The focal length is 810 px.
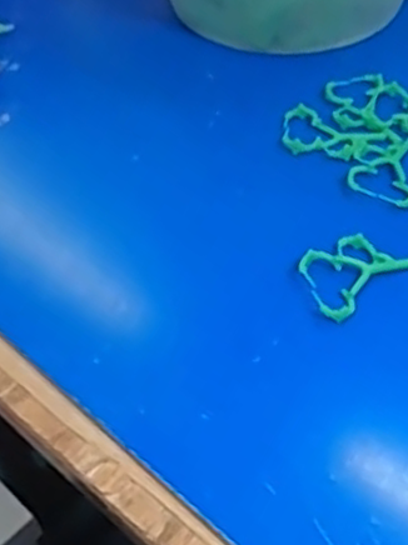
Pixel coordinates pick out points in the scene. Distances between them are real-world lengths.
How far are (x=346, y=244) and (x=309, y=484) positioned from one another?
88mm

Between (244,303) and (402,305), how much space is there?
0.170 ft

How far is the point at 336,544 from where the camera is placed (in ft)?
0.699

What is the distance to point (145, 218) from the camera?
304mm

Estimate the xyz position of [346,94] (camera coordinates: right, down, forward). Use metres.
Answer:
(0.060, -0.075, 0.334)

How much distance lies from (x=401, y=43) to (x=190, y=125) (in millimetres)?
111

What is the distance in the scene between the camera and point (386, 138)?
1.038 feet

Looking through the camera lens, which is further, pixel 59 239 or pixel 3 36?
pixel 3 36

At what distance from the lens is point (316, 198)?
0.298 m

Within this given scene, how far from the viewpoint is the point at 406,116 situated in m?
0.321

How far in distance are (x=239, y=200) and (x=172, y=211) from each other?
26mm

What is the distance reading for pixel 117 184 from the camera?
31.5 centimetres

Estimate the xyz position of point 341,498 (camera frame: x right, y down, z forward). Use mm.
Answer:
(37, 61, 222)

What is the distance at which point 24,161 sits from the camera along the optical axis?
32.8cm

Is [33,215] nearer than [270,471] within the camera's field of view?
No

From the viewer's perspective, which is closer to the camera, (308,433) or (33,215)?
(308,433)

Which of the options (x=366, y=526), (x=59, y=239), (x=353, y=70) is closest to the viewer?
(x=366, y=526)

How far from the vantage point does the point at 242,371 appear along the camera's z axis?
0.250 meters

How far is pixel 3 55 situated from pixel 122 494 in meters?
0.224

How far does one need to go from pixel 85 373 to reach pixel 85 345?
1.1 cm

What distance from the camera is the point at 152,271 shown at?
0.934 ft

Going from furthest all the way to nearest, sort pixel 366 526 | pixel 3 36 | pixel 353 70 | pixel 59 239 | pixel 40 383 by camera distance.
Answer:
pixel 3 36 > pixel 353 70 > pixel 59 239 > pixel 40 383 > pixel 366 526

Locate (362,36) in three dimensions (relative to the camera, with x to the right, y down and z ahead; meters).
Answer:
(0.073, -0.109, 0.365)
